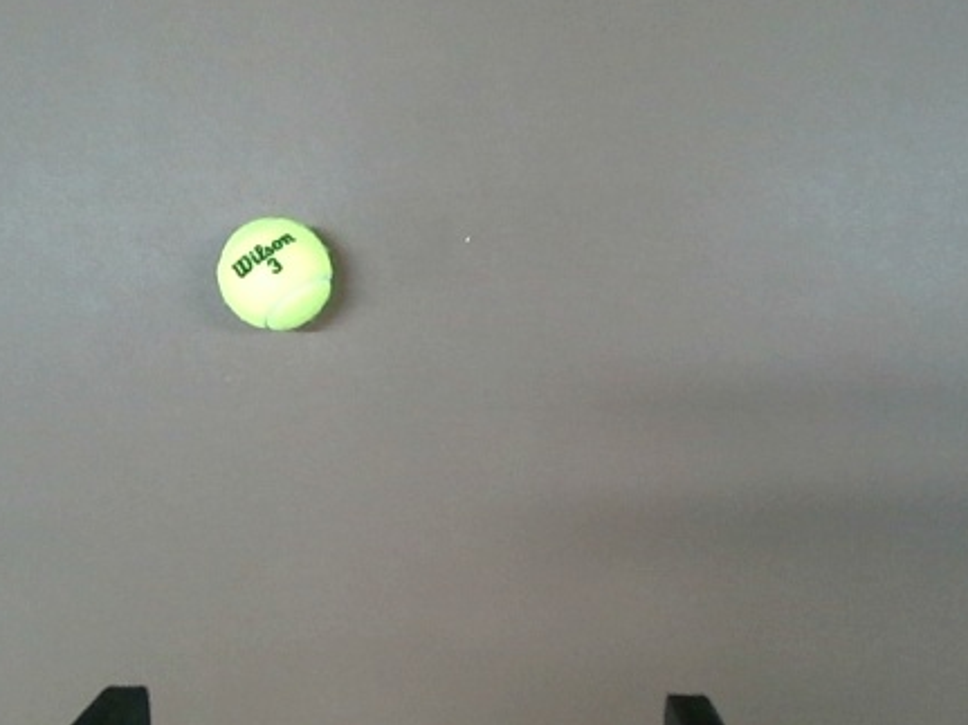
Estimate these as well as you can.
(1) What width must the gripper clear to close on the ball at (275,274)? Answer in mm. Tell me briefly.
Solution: The physical width of the ball at (275,274) comes out to 67 millimeters.
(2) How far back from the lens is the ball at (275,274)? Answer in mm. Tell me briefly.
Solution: The ball at (275,274) lies at roughly 510 millimeters from the camera.
